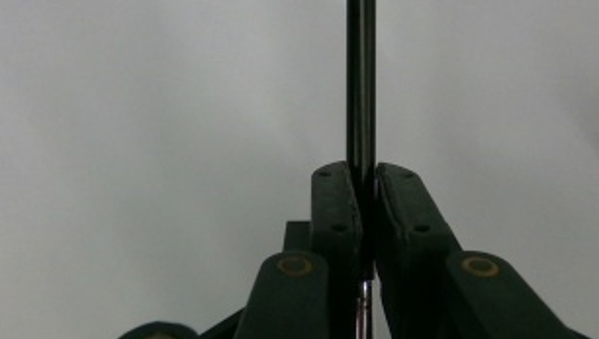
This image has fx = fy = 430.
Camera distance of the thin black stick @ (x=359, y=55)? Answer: Around 8.7 cm
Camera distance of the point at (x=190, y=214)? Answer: Around 15.4 cm
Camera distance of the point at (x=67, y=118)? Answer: Around 16.1 cm
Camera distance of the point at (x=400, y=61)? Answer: Around 15.4 cm
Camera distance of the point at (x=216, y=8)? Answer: Around 16.0 cm
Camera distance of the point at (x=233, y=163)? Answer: Around 15.5 cm
